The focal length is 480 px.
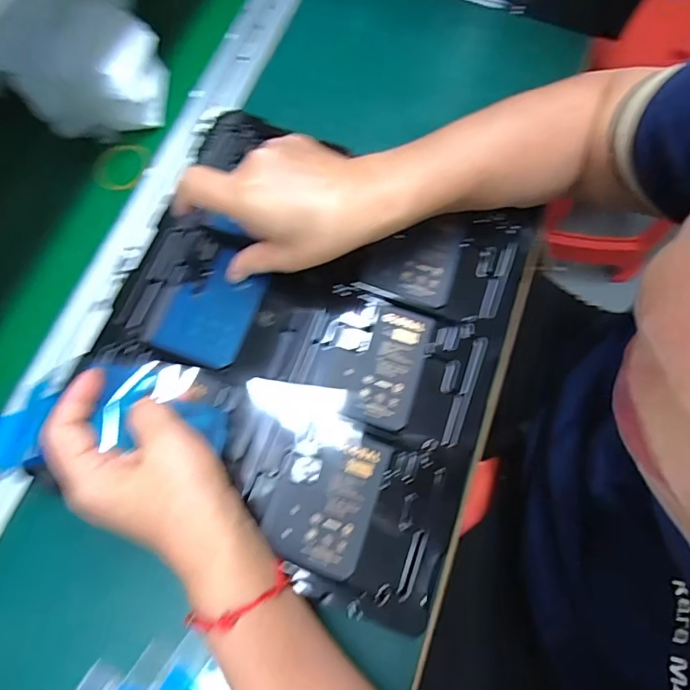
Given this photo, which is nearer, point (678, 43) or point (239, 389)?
point (239, 389)

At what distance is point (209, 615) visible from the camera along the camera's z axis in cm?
25.5

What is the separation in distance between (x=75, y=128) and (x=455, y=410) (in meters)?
0.404

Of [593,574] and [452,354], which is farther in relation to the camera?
[452,354]

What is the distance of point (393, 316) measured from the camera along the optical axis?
36.4cm

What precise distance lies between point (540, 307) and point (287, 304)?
1.198ft

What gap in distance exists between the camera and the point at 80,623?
39.9 centimetres

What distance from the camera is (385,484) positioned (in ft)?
1.087

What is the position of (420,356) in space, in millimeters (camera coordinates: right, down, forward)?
(56, 9, 357)

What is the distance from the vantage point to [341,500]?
1.058ft

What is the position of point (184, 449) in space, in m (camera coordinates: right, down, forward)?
(-0.087, 0.057, 0.262)

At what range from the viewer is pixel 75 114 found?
0.414m

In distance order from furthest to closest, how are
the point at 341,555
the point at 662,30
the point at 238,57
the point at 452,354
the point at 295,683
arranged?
the point at 662,30
the point at 238,57
the point at 452,354
the point at 341,555
the point at 295,683

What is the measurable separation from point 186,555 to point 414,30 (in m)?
0.521

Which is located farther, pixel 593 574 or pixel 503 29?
pixel 503 29

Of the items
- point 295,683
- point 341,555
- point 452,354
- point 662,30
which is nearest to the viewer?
point 295,683

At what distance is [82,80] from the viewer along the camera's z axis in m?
0.391

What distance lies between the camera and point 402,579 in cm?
31.1

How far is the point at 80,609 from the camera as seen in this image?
40.2 cm

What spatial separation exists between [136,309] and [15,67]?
0.213 meters

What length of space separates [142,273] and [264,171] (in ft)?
0.440

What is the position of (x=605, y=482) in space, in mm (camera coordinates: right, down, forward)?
(154, 81, 285)

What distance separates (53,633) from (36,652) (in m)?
0.015
